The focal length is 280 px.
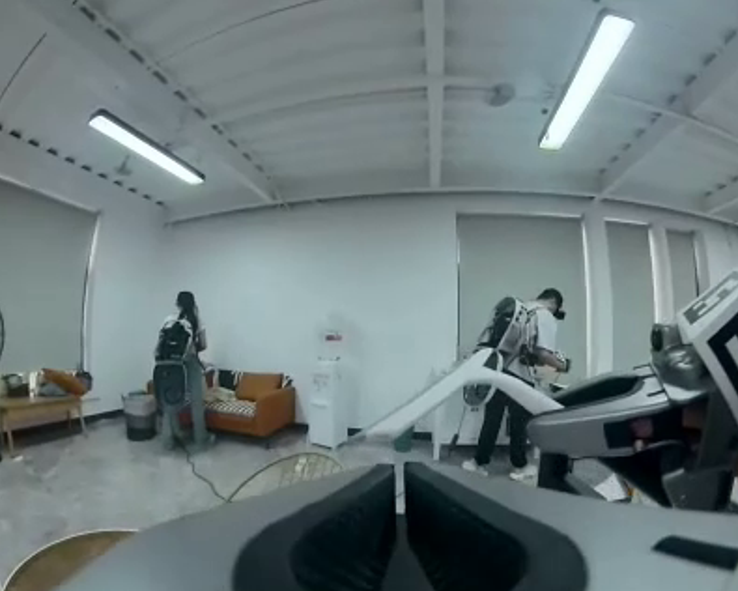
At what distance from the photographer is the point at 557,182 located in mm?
2524

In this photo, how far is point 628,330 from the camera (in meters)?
2.40

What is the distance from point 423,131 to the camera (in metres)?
2.21

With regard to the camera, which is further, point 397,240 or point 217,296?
point 217,296

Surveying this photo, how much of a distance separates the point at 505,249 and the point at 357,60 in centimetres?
224.0

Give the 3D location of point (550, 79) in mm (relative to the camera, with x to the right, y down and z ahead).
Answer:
(1171, -1482, 1432)

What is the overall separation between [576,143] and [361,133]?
1911 mm

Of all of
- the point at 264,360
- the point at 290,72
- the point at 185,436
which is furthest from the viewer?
the point at 264,360

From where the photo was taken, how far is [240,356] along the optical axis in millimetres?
3173

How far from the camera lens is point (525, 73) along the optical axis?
1442 millimetres

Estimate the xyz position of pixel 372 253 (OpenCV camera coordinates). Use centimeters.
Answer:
(3.7, -45.1, 300.1)

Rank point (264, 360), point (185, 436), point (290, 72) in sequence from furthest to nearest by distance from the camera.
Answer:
point (264, 360) → point (185, 436) → point (290, 72)

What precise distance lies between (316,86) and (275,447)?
9.854ft

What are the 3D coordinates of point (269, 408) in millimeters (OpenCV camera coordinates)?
(-984, 1093, 2567)

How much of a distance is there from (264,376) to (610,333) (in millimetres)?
3820

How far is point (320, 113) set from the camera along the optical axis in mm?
2028

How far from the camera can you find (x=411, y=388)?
8.992ft

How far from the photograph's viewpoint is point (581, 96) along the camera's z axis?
1.20 m

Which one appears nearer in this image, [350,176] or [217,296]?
[350,176]

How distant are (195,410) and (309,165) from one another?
2641 mm

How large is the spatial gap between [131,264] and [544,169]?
16.447 ft

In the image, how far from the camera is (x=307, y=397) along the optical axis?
2.95 meters

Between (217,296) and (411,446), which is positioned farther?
(217,296)
